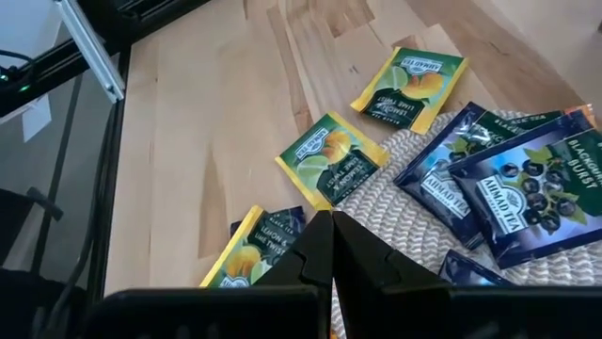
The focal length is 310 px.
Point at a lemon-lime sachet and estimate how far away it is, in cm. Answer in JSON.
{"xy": [333, 156], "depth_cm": 23.8}
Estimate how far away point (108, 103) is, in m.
0.404
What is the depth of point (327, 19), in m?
0.319
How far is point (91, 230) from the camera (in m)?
0.308
